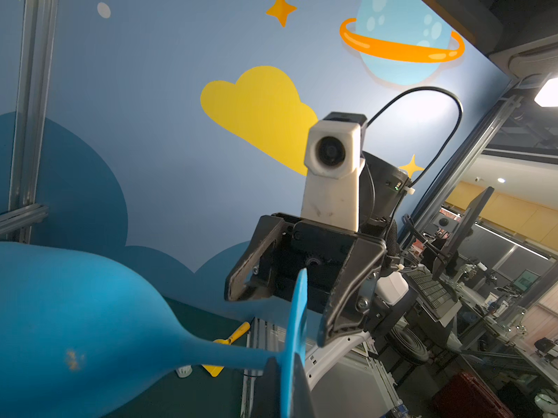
What's the depth of pixel 326,46 in this frame? Tell me briefly.
It's about 580 millimeters away.
What's the depth of pixel 37,124 in this frame? Tell me briefly.
It's about 579 millimeters away.
What's the depth of pixel 41,388 in this frame? Tell me briefly.
It's about 78 millimeters away.
What's the depth of pixel 44,18 in this frame? Tell me briefly.
It's about 521 millimeters away.
What's the depth of pixel 196,277 in this frame? Tell me briefly.
It's about 741 millimeters away.
